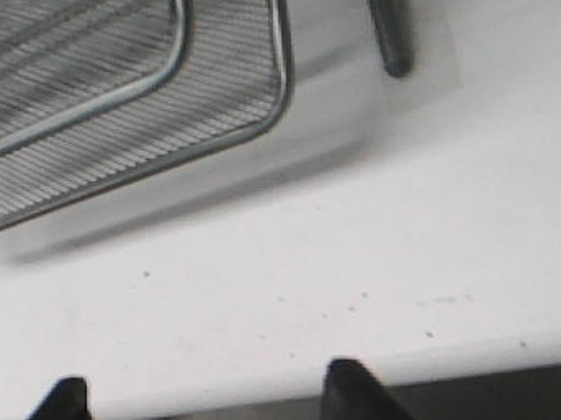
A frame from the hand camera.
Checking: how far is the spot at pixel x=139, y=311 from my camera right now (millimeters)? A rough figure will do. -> 378 millimetres
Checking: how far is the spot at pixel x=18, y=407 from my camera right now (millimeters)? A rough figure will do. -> 408 millimetres
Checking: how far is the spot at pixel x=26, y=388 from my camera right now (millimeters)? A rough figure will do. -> 408 millimetres
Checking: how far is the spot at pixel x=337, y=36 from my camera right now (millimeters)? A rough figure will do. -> 351 millimetres
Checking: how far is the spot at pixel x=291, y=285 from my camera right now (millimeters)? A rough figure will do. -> 336 millimetres
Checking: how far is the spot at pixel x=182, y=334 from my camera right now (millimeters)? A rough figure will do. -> 361 millimetres
